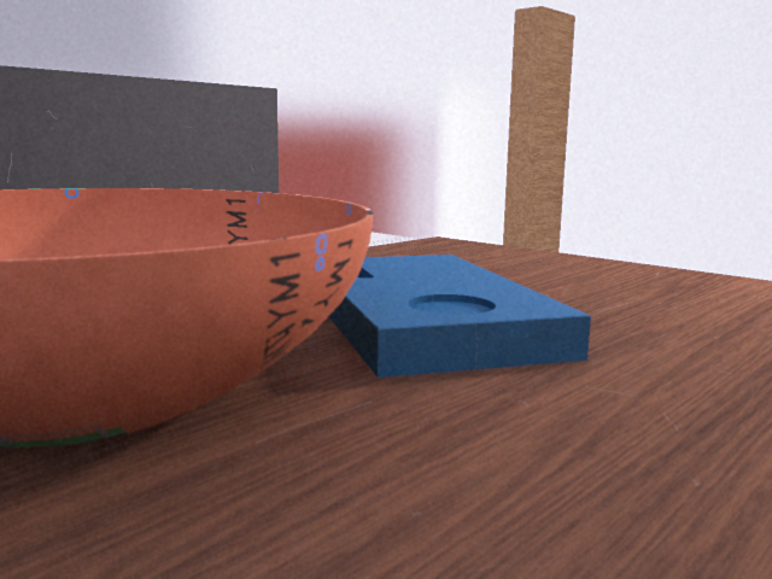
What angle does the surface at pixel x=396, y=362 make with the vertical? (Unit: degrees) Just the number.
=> 0
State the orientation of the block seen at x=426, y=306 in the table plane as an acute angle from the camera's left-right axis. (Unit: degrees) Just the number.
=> 74
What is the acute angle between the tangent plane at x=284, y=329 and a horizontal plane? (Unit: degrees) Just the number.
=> 57
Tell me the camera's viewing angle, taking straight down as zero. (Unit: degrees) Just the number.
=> 78
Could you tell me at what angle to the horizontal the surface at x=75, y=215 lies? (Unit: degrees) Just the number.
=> 74
